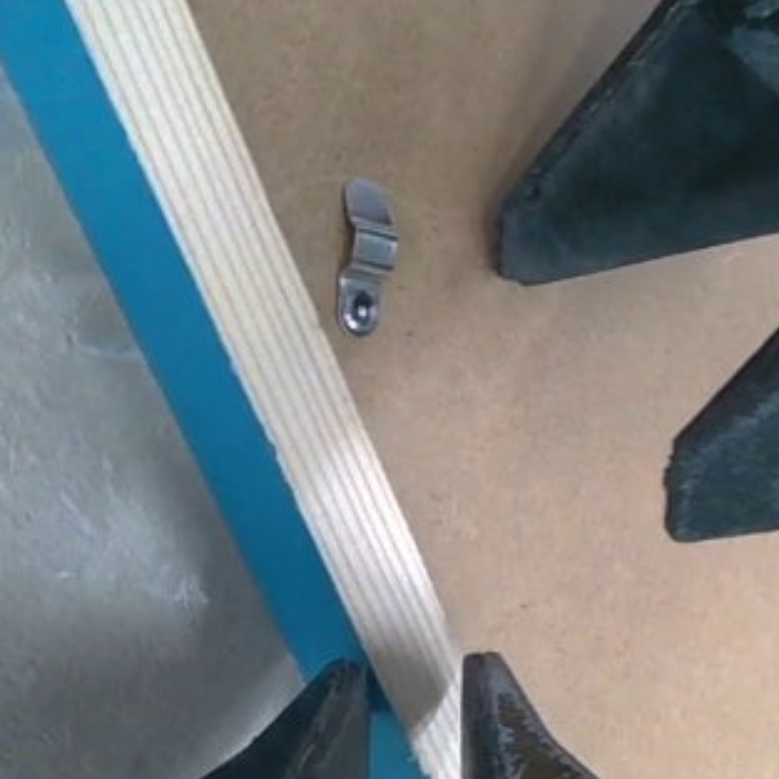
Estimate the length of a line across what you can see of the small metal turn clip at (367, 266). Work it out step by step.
Actual size ≈ 2.3 cm
Edges: (362, 337), (373, 183)
Apparent size = √((373 − 362)² + (337 − 183)²) = 154 px
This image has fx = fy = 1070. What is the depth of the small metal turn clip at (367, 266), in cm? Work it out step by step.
Distance = focal length × actual size / apparent size = 1070 × 2.3 / 154 = 16.0 cm
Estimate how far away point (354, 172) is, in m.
0.160
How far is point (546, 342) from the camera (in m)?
0.191
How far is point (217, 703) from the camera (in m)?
0.150
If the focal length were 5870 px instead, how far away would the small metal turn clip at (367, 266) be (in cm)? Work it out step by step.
Distance = focal length × actual size / apparent size = 5870 × 2.3 / 154 = 87.7 cm
